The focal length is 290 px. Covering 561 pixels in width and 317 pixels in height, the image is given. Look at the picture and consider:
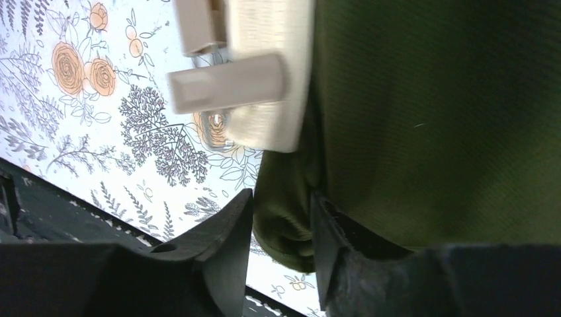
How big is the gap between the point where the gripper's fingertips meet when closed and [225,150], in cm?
4.9

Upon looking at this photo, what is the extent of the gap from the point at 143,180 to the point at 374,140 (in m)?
0.171

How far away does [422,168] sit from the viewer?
0.126 metres

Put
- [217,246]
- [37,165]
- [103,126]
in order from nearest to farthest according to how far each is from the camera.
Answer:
[217,246] < [103,126] < [37,165]

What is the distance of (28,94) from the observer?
0.253 meters

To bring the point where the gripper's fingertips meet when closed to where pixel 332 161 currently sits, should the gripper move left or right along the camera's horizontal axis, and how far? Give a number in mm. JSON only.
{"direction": "right", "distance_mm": 24}

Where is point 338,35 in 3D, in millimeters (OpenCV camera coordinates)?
(23, -52, 117)

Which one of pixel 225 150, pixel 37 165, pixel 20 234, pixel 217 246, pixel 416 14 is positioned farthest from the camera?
pixel 20 234

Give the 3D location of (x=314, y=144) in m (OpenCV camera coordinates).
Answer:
(0.015, -0.009, 0.137)

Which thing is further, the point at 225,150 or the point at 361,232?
the point at 225,150

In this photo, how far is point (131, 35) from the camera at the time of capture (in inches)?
7.25

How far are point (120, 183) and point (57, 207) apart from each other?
10.9 cm

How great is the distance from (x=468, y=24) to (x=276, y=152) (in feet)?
0.300

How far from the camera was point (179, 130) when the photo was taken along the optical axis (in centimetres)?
18.7

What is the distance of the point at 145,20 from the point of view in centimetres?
17.7

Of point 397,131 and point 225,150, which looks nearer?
point 397,131

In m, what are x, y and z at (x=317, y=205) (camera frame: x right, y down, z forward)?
(0.014, 0.018, 0.121)

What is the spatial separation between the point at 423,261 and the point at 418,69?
0.102 m

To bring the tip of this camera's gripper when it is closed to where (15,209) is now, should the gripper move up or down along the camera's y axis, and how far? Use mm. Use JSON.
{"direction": "down", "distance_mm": 34}

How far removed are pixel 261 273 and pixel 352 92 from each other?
0.129 m

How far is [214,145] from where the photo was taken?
17.7 centimetres

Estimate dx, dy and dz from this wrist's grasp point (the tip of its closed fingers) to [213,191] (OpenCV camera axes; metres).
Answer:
(-0.045, 0.002, 0.038)

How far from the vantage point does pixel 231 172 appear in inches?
6.96

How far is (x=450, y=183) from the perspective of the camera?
0.406 ft

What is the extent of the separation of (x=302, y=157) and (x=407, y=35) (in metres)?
0.068

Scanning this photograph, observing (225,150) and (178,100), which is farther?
(225,150)

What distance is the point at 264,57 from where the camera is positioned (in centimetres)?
11.7
